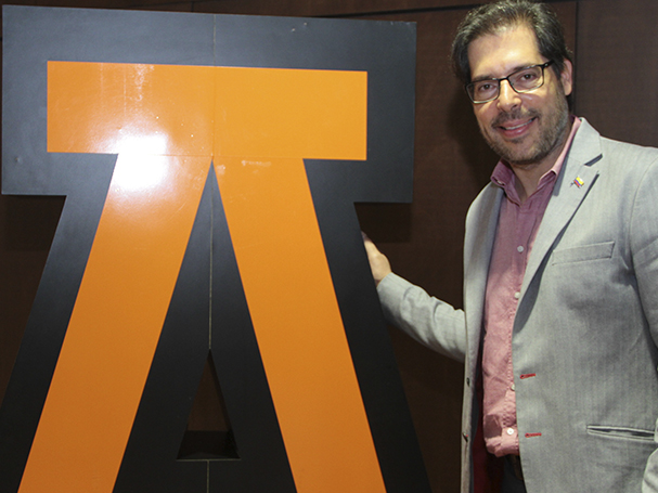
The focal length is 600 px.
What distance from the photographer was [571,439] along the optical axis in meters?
1.12

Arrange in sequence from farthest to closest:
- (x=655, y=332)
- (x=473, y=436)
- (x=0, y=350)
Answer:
1. (x=0, y=350)
2. (x=473, y=436)
3. (x=655, y=332)

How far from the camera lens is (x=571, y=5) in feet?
7.31

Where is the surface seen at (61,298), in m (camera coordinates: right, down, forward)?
(-0.67, 0.13, 1.50)

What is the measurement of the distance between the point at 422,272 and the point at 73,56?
58.5 inches

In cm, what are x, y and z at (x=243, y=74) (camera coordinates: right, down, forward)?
(-22, -44, 153)

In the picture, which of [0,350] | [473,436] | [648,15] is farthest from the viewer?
[0,350]

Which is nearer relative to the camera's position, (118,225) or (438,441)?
(118,225)

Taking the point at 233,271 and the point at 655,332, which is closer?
the point at 655,332

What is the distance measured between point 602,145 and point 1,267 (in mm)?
2432

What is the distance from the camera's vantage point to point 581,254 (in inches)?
43.7

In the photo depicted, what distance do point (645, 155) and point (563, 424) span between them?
0.52m

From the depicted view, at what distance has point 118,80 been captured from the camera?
1.52 meters

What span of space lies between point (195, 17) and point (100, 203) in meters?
0.53

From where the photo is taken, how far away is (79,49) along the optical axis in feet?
5.01

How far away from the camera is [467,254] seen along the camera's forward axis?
1432 millimetres

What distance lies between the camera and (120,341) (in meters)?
1.51

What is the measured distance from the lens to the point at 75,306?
1.50 m

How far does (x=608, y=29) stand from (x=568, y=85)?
1133 mm

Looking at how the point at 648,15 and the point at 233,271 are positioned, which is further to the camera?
the point at 648,15

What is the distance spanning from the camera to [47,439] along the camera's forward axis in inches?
58.2

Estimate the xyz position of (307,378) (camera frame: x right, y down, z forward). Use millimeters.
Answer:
(-55, 334, 1522)

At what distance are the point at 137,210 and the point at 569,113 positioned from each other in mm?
1050
